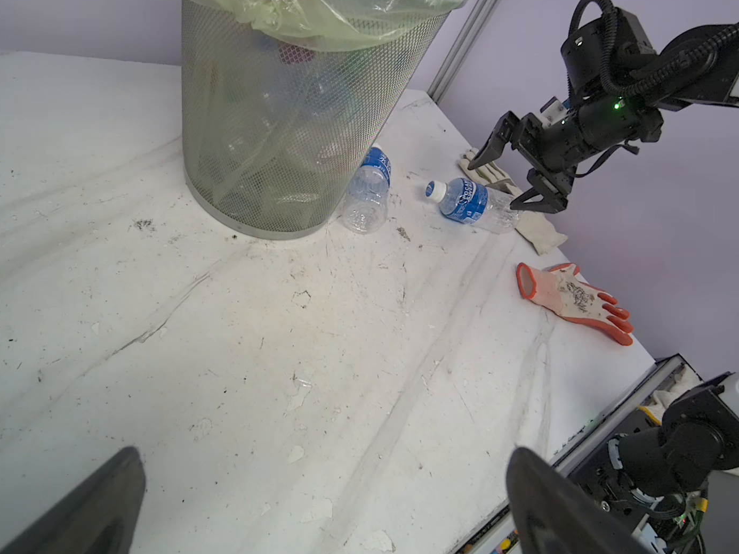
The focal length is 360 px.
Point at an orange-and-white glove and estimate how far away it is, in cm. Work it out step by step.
Location: (571, 295)
Edge pixels: (518, 265), (631, 324)
Apparent size = sqrt((631 - 518)**2 + (324 - 265)**2) = 127 px
Physical size ~ 21.1 cm
Depth = focal length * physical size / apparent size = 360 * 21.1 / 127 = 59.8 cm
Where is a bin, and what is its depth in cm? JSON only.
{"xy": [280, 126], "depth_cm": 33.2}
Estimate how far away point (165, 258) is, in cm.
38.8
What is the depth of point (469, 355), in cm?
46.2
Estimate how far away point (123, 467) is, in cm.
8.6
